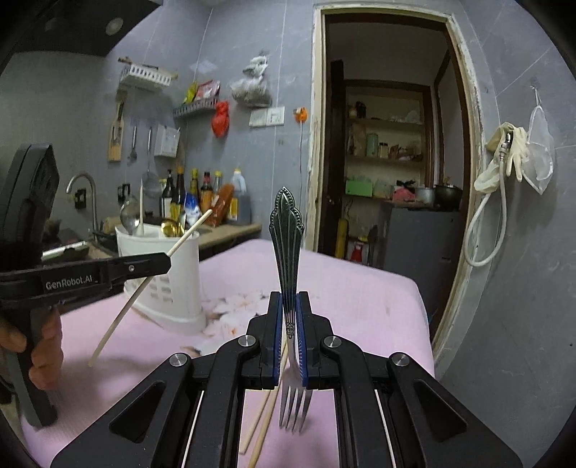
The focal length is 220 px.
How much deeper does the spot at pixel 363,226 sit in the image than the spot at pixel 309,268 (m)? Leave out the unit.

1.55

Which of the spot at pixel 350,212 and the spot at pixel 443,280 is at the greater distance from the camera?

spot at pixel 350,212

distance from the spot at pixel 443,280 to the spot at pixel 363,226 (m)? Leave out the unit.

1.08

The spot at pixel 388,195 vs the spot at pixel 252,392, which is nearer the lens?

spot at pixel 252,392

